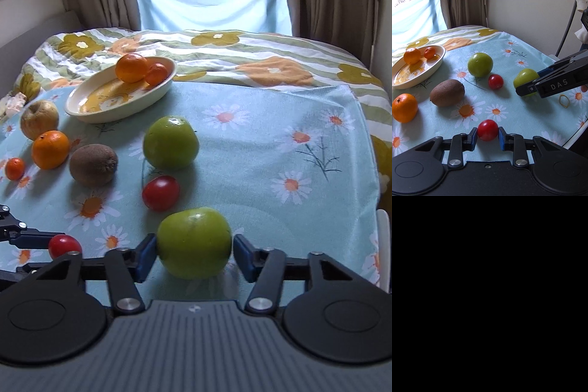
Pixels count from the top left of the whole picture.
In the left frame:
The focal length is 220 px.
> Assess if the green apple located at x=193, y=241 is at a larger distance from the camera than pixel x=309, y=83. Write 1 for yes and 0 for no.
0
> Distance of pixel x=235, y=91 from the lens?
30.6cm.
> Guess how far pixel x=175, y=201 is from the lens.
19.7cm.
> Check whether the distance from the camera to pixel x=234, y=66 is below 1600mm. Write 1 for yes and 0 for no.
1
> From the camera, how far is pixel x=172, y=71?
31.0cm.
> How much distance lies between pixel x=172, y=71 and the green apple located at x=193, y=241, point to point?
29.1cm.
